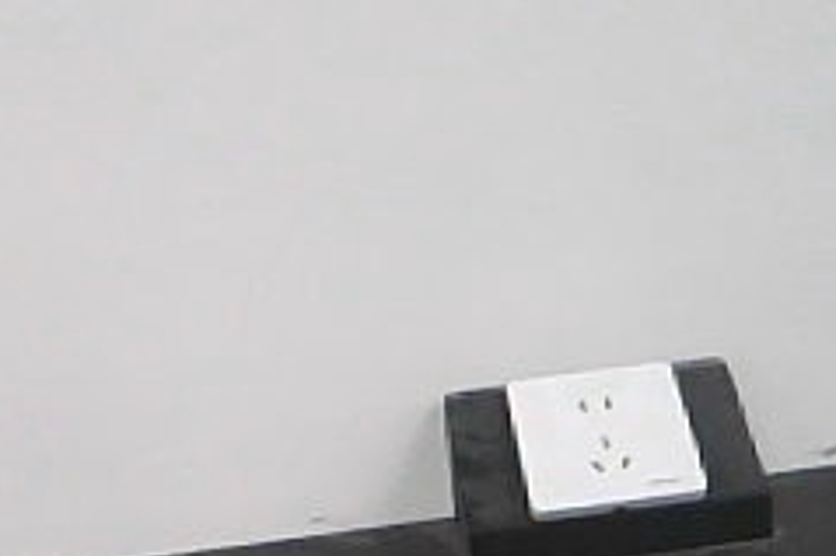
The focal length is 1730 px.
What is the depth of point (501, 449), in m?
0.851
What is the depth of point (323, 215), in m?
0.848
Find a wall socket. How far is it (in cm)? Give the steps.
Position in the image: (606, 442)
Edge pixels: (518, 453), (691, 428)
Size in pixels = sqrt((691 - 518)^2 + (453 - 428)^2) = 175 px
Real size ≈ 8.5 cm
Depth = focal length * real size / size in pixels = 1730 * 8.5 / 175 = 84.0 cm
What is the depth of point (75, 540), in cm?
89.8
